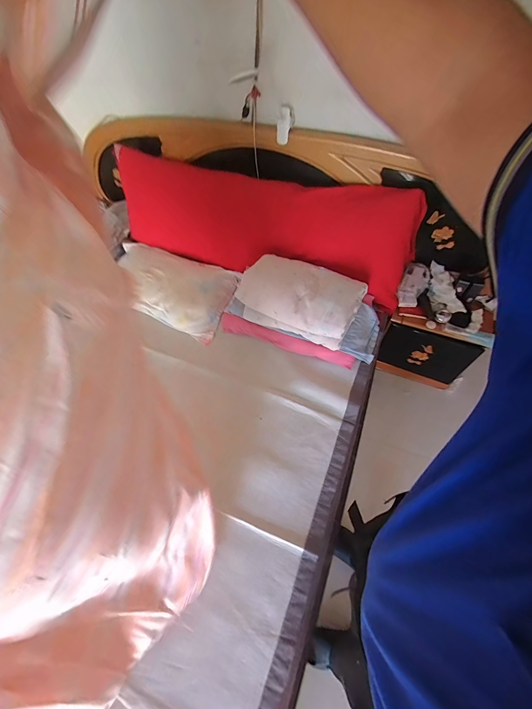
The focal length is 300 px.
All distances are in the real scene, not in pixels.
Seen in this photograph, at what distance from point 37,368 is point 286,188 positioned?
120.1cm

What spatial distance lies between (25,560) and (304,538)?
782mm

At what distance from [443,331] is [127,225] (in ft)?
5.72

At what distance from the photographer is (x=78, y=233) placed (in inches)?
19.99

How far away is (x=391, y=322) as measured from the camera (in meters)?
1.36

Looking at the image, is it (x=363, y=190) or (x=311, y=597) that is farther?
(x=363, y=190)

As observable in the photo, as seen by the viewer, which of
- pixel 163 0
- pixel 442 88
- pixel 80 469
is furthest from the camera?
pixel 163 0

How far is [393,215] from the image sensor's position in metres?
1.18

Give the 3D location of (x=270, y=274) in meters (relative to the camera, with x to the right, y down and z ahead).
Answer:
(0.021, -0.337, 1.259)

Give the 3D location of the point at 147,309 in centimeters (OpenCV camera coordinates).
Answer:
(-56.6, -21.5, 144.8)

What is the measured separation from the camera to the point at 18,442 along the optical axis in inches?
14.44

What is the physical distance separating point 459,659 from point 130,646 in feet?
3.10

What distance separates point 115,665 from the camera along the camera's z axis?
2.501ft

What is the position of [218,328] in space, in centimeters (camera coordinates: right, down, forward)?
(-22.0, -12.2, 141.7)

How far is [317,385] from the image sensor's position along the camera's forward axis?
121.2 cm

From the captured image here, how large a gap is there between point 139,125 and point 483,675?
77.35 inches

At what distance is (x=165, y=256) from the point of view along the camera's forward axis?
61.98 inches

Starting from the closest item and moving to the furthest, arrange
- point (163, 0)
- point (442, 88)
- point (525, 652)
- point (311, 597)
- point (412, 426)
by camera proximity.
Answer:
point (525, 652), point (442, 88), point (311, 597), point (163, 0), point (412, 426)

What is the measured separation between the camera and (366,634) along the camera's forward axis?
38.8 cm

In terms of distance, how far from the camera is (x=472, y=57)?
186 millimetres

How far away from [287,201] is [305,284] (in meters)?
0.40

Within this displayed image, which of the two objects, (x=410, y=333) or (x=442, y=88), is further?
(x=410, y=333)

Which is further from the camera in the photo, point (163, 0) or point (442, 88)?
point (163, 0)
